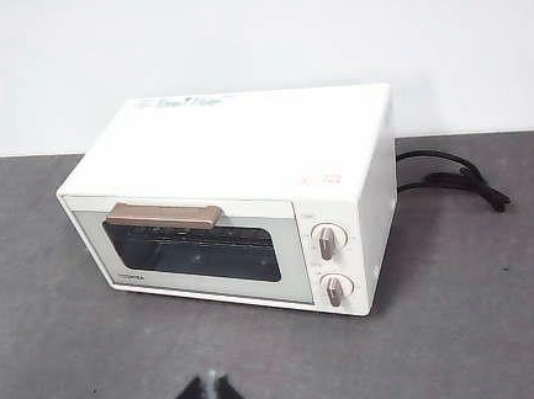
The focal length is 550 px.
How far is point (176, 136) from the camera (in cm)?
68.7
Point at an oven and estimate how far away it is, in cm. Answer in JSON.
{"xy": [234, 198], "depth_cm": 57.2}
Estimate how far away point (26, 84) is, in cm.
103.0
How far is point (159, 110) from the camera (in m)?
0.745
